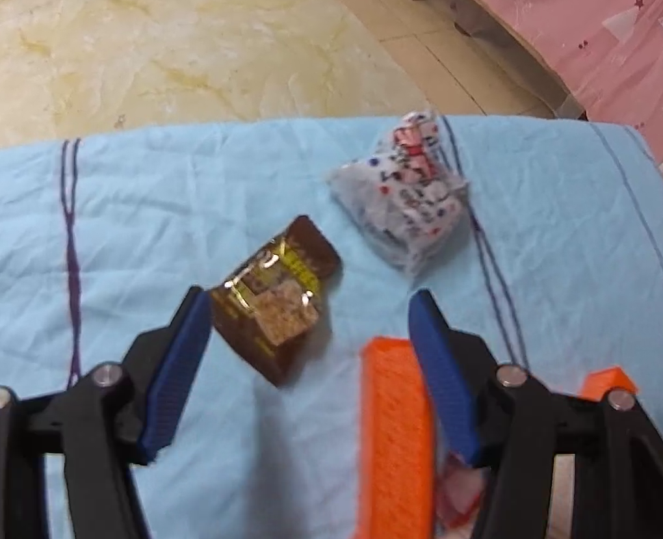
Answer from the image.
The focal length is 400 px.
### What's the distance from my viewpoint to the point at (112, 271) (inches)? Just the number.
6.1

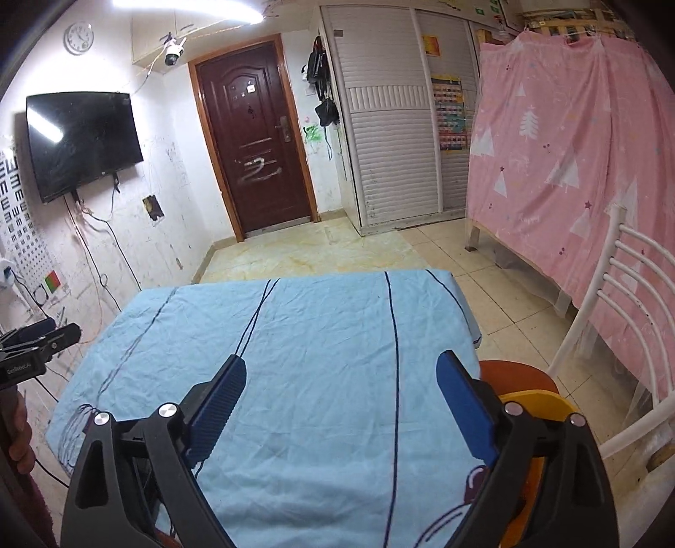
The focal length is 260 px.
### What's the distance from my viewpoint to the point at (312, 226) (inches)? Just the number.
100.4

